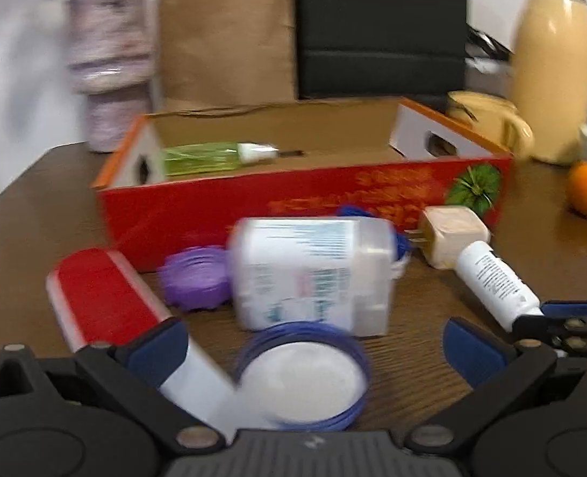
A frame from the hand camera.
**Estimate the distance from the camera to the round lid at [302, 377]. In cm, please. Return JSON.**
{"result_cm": 20.0}

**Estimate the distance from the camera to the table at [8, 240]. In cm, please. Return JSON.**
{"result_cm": 33.2}

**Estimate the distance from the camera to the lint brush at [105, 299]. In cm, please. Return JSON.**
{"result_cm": 21.4}

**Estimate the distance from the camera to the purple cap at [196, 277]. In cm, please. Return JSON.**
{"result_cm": 24.4}

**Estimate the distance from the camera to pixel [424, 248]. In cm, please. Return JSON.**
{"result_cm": 29.3}

